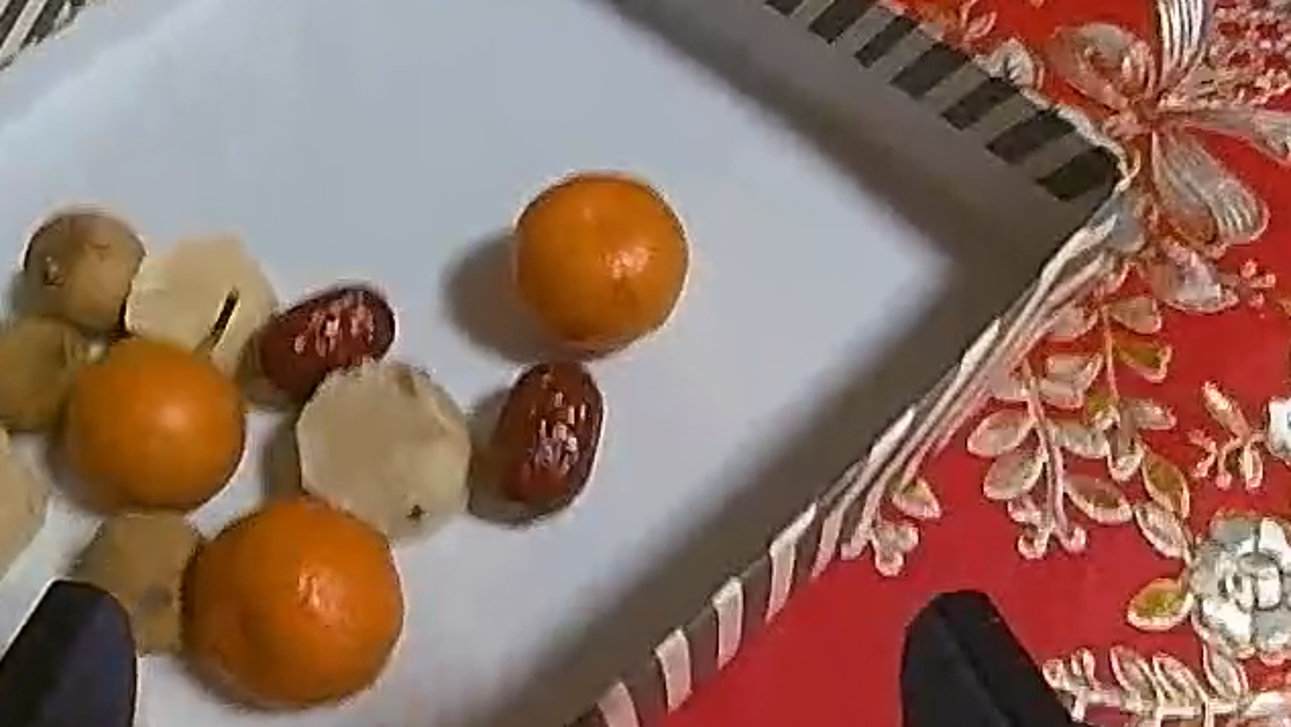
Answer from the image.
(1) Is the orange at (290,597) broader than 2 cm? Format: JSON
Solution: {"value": true}
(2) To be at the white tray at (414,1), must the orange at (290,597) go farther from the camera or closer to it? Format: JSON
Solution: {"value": "farther"}
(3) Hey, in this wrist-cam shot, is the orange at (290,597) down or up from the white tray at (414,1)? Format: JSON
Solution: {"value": "down"}
